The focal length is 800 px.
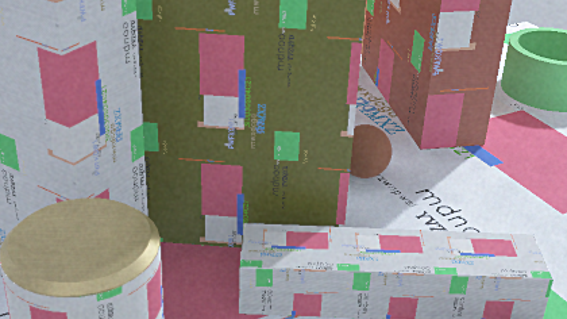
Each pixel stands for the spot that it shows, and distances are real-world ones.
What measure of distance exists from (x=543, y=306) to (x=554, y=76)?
0.31 meters

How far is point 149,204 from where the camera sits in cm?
53.9

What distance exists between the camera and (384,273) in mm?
478

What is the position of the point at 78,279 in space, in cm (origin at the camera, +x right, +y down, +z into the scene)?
(-9.0, 5.3, 35.1)

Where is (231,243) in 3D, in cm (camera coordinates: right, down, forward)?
(-3.6, 5.8, 55.1)

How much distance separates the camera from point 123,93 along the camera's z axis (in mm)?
440

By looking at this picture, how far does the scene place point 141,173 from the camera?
0.48 metres

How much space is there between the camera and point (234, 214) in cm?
53.8

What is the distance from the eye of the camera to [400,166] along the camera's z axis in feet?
2.14

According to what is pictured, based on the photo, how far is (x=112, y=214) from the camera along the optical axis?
15.51 inches

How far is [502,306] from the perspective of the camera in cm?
49.0

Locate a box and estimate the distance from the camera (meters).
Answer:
(6, 73), 0.421 meters
